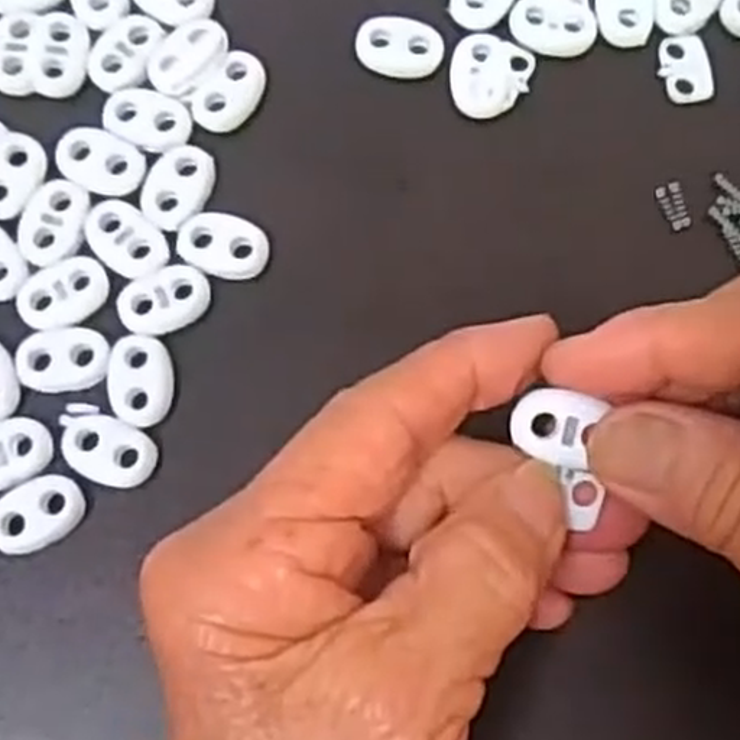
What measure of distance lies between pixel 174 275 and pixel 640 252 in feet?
0.38

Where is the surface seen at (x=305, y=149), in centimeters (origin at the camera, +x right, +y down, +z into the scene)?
(-1.6, -5.6, 28.5)

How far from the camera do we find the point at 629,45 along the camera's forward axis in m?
0.29

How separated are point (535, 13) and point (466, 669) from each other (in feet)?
0.59

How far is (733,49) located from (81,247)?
0.576ft

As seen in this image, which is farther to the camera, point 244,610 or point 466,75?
point 466,75

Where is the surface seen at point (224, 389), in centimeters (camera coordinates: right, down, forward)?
(-3.5, 0.5, 27.2)

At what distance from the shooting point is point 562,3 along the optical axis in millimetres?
289

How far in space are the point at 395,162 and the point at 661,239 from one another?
7.1 cm

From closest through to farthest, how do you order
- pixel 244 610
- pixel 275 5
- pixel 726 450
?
pixel 244 610
pixel 726 450
pixel 275 5

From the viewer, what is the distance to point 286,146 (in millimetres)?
285

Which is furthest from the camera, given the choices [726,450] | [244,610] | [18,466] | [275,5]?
[275,5]

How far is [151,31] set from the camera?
29.0 cm

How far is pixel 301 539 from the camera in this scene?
7.16 inches

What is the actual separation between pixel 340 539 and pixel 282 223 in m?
0.11

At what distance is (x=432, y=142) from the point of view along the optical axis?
286mm

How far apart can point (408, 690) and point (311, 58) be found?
175 mm

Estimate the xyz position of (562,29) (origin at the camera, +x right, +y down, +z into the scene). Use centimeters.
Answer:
(5.0, -8.9, 28.8)

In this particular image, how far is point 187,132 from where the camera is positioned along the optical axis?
284mm

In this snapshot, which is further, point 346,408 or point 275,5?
point 275,5

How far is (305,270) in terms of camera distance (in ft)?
0.91

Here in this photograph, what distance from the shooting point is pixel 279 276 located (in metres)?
0.28
